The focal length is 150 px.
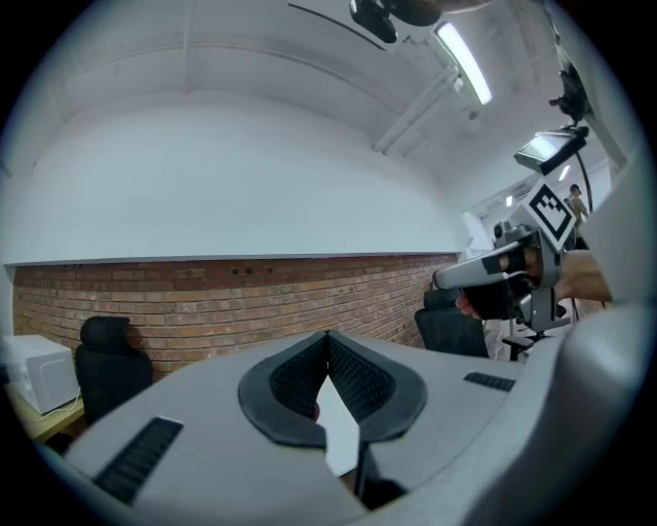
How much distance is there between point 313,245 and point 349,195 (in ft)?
1.80

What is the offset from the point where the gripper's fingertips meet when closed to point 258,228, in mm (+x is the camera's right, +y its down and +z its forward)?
(-342, -203, 614)

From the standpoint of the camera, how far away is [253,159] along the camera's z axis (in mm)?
811

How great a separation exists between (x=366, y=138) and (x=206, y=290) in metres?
2.29

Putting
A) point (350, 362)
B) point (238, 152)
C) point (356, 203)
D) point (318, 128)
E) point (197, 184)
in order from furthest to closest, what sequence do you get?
point (318, 128)
point (356, 203)
point (238, 152)
point (197, 184)
point (350, 362)

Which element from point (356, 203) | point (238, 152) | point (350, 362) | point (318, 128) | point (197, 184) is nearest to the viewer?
point (350, 362)

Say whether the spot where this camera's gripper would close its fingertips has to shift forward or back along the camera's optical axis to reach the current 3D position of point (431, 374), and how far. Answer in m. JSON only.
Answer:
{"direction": "back", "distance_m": 0.058}

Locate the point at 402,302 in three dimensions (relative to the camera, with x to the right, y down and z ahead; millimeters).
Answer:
(686, 389, 1261)

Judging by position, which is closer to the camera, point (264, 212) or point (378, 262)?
point (264, 212)

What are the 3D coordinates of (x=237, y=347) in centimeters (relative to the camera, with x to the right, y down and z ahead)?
(-43.0, 43.6, 63.6)

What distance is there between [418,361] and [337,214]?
100.3cm

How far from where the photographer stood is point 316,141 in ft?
3.80

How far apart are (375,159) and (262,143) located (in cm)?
125.4

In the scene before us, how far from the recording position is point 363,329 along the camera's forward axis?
996 millimetres

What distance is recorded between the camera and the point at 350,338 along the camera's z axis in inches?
3.78

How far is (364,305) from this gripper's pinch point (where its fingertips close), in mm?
1029

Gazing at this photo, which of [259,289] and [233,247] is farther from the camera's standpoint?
[259,289]

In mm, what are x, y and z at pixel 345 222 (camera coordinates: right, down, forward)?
(133, -245, 1015)

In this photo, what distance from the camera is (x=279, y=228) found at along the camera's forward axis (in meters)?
0.78

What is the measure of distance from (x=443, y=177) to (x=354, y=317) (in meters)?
3.31

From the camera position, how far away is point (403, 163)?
1984 mm

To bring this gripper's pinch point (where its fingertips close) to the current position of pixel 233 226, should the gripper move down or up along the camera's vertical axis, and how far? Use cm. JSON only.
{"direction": "up", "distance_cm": 20.8}

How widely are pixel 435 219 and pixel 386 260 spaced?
1.33m

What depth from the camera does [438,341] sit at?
860 millimetres

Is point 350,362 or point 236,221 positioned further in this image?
point 236,221

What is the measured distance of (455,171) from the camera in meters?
2.21

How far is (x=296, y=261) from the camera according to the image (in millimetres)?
919
